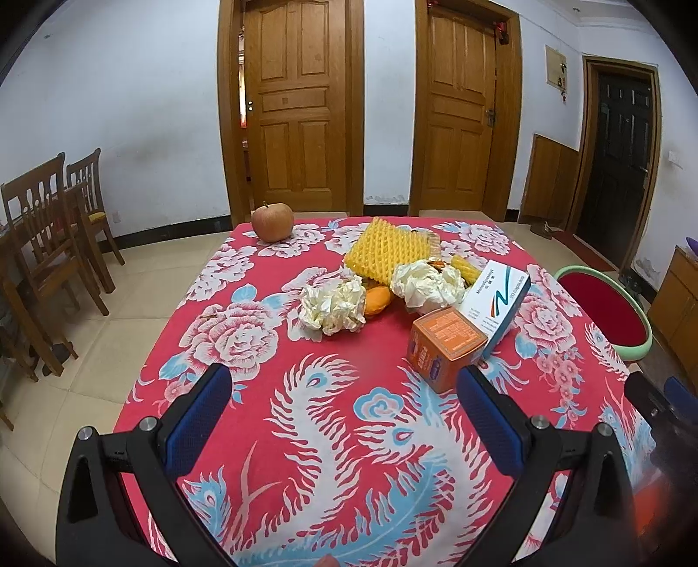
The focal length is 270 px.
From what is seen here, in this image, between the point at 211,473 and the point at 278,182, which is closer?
the point at 211,473

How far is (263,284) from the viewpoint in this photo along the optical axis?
0.332 metres

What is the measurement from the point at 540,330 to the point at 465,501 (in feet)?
0.718

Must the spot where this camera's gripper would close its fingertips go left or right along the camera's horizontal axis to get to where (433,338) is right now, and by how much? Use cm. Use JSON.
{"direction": "right", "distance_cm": 6.6}

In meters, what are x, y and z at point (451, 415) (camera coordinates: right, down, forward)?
(0.082, 0.099, 0.180)

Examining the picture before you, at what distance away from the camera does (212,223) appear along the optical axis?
1825mm

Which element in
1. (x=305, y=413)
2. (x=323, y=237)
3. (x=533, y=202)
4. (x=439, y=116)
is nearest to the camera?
(x=305, y=413)

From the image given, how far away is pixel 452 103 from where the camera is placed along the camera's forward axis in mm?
1678

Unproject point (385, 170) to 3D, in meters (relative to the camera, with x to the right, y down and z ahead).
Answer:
(0.285, -0.848, 1.780)

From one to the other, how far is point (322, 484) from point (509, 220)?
2652mm

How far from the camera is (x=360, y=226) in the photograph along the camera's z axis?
1.586ft

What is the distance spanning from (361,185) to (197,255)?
4.084ft

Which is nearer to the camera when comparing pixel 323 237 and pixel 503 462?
pixel 503 462

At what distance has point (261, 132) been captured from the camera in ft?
5.812

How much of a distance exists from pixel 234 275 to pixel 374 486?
307mm

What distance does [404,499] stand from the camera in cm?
12.8

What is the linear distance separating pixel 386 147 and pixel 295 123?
71.7 centimetres

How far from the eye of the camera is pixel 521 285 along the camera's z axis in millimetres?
207

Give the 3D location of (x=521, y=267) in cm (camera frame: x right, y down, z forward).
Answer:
(28.6, -3.4, 36.8)

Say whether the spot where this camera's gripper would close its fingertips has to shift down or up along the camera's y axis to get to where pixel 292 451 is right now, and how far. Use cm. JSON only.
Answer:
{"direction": "down", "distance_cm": 7.8}

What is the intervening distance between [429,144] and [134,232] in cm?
256.3

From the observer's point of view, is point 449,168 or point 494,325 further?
point 449,168

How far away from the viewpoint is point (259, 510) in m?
0.119

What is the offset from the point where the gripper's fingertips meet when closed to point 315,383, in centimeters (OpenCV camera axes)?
(-2.4, 4.3, 8.0)

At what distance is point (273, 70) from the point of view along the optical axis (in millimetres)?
1465

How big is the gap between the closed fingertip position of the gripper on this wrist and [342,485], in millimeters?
92

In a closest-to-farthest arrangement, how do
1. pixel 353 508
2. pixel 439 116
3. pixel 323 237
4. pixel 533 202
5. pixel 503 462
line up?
pixel 503 462, pixel 353 508, pixel 323 237, pixel 439 116, pixel 533 202
